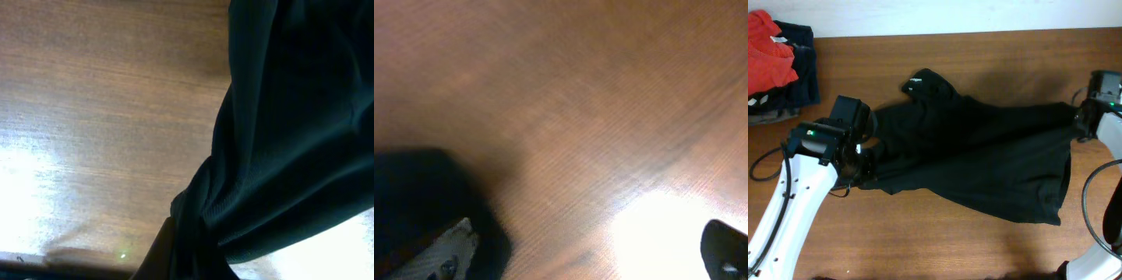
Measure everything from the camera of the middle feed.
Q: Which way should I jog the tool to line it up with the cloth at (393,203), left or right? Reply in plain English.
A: I'd say left.
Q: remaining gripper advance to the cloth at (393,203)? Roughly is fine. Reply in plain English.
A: Something like 4 centimeters.
